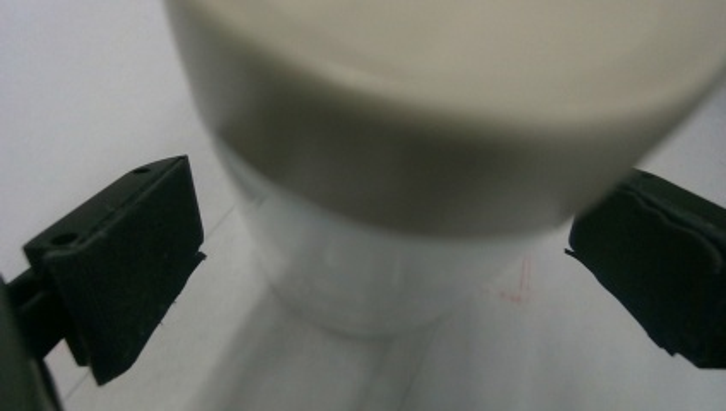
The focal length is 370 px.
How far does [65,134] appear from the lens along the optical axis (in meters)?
0.16

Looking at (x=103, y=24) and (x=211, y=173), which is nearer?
(x=211, y=173)

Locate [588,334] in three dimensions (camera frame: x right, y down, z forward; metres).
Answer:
(0.085, 0.049, 0.139)

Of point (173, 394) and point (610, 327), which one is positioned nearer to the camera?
point (173, 394)

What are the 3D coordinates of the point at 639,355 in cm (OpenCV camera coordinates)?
(10.3, 5.6, 13.7)

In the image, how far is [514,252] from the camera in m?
0.15

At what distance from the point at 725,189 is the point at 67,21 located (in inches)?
13.55

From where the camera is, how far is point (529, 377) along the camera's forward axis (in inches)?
5.11

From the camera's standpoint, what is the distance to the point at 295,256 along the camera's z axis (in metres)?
0.14

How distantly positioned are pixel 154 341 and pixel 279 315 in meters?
0.04

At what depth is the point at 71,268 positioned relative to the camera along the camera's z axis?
0.06 meters

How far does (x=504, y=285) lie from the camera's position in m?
0.14

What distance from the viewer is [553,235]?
6.24 inches

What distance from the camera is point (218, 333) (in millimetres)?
128

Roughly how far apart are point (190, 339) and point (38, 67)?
6.18 inches

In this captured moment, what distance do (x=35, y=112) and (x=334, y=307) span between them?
16.1cm

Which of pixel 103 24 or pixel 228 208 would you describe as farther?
pixel 103 24

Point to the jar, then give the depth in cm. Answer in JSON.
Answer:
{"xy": [377, 276], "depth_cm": 13.2}
